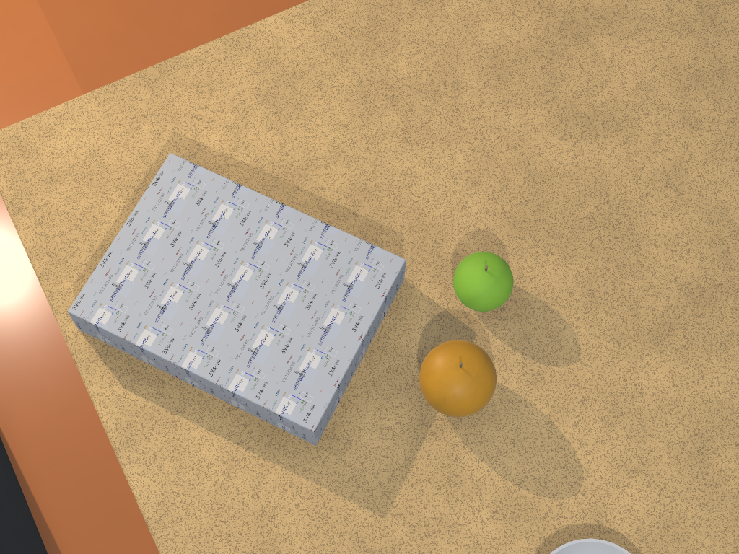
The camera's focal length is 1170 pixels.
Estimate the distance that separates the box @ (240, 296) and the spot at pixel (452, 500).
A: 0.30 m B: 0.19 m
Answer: A
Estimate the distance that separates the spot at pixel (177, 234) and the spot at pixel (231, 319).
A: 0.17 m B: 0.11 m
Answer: B
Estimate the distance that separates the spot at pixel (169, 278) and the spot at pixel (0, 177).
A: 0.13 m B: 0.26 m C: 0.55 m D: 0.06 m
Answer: B
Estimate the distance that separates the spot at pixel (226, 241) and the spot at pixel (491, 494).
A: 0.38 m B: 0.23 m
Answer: A
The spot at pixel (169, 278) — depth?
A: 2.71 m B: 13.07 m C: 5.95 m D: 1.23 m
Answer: D
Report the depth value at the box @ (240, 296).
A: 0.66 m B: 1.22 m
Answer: B
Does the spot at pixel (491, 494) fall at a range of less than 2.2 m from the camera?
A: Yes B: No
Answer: A
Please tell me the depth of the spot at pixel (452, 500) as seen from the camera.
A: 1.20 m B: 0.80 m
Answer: A
